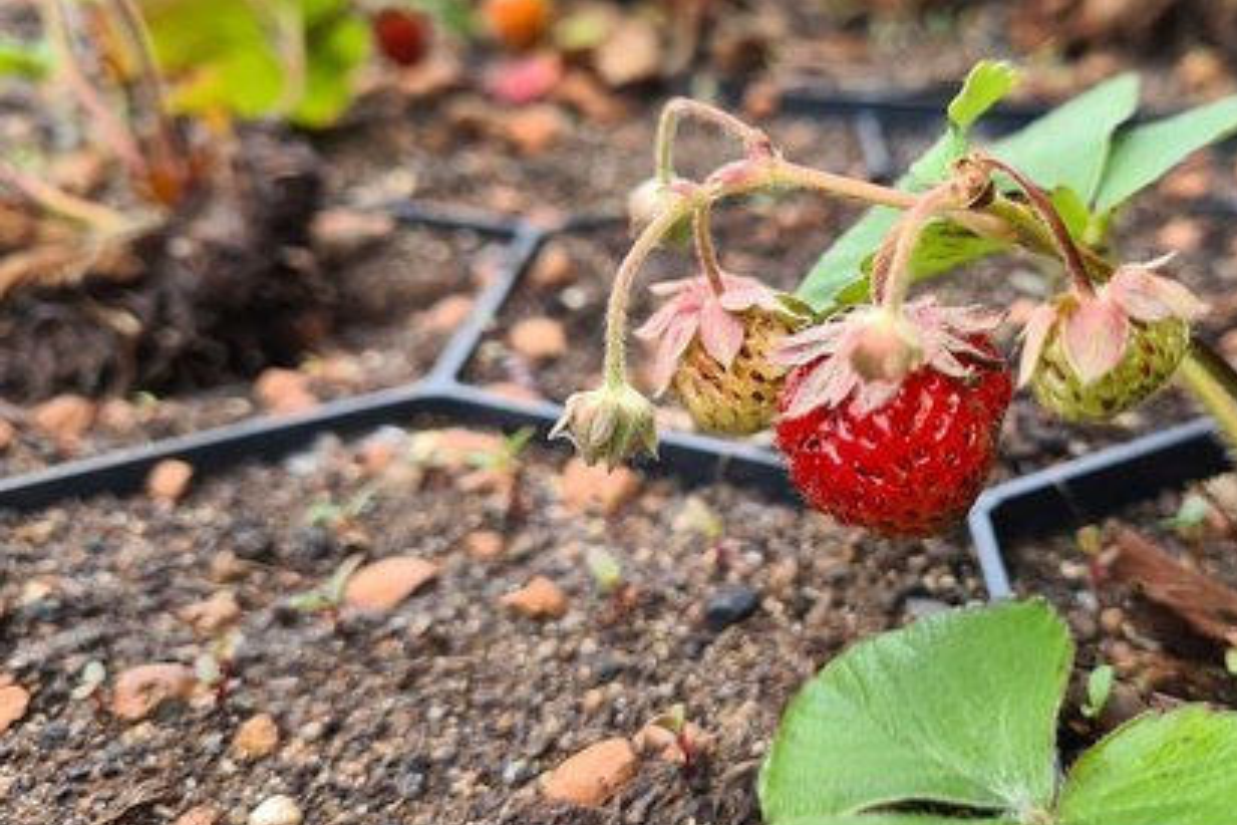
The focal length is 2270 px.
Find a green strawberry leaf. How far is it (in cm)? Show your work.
Location: (1024, 152)
Edge pixels: (799, 287), (1133, 76)
Size in pixels = sqrt((1133 - 799)^2 + (287 - 76)^2) = 395 px
True size: about 4.2 cm
Depth = focal length * true size / size in pixels = 2270 * 4.2 / 395 = 24.1 cm
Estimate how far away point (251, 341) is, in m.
0.334
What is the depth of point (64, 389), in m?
0.321
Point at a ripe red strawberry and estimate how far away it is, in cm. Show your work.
Location: (895, 417)
Edge pixels: (811, 504), (985, 314)
Size in pixels = sqrt((985 - 811)^2 + (504 - 314)^2) = 258 px
True size: about 2.3 cm
Depth = focal length * true size / size in pixels = 2270 * 2.3 / 258 = 20.2 cm
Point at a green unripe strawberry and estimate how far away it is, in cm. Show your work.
Location: (1109, 344)
Edge pixels: (1030, 389), (1190, 293)
Size in pixels = sqrt((1190 - 1030)^2 + (389 - 293)^2) = 187 px
True size: about 1.6 cm
Depth = focal length * true size / size in pixels = 2270 * 1.6 / 187 = 19.4 cm
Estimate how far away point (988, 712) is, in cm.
20.7
